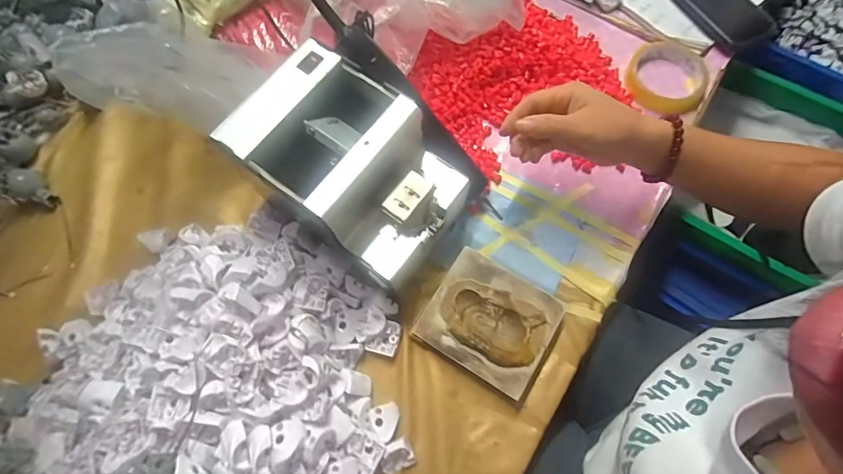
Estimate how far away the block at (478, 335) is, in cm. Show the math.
Edge pixels: (437, 287), (546, 357)
True span ≈ 12.6 cm
Span in pixels = √((546 − 437)² + (357 − 287)²) = 130 px
Focal length ≈ 410 px
Distance from the camera = focal length × true span ÷ span in pixels = 410 × 12.6 ÷ 130 = 39.7 cm
